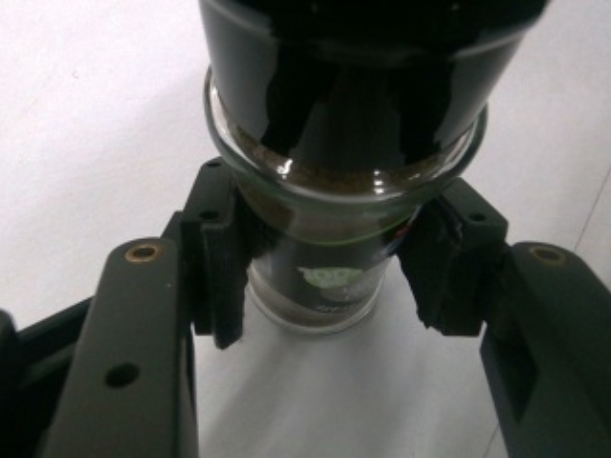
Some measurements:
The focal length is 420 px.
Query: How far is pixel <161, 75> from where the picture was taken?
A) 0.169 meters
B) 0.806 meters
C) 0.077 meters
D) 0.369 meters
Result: A
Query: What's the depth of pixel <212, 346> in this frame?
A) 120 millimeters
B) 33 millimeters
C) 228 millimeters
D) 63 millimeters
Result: A
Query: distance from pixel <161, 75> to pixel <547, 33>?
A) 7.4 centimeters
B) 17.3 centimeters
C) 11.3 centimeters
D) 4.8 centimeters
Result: B
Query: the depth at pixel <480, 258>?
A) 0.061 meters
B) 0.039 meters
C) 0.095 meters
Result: A
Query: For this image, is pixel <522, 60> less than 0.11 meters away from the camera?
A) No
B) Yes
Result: A
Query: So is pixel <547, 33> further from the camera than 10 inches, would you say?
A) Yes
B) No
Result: B
